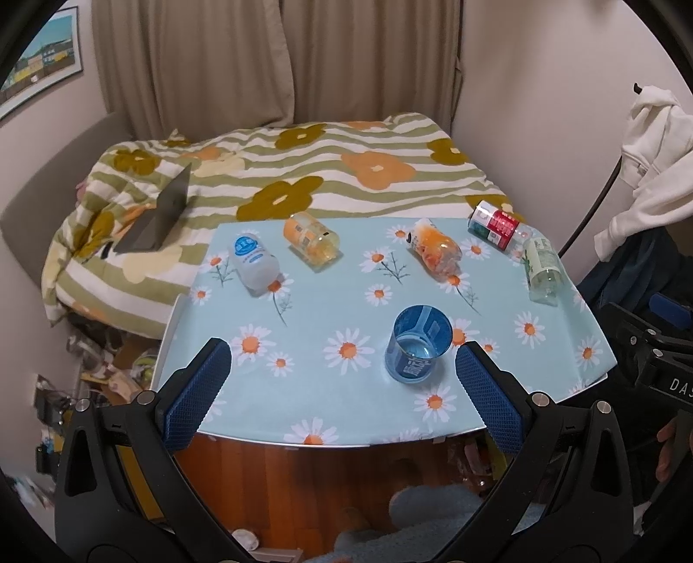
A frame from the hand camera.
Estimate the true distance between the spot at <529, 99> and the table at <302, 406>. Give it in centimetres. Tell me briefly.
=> That's roughly 122.1 centimetres.
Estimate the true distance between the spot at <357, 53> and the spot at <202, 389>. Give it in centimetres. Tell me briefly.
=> That's roughly 162.6 centimetres.
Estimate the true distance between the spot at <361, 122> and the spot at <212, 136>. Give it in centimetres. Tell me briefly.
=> That's roughly 93.6 centimetres.
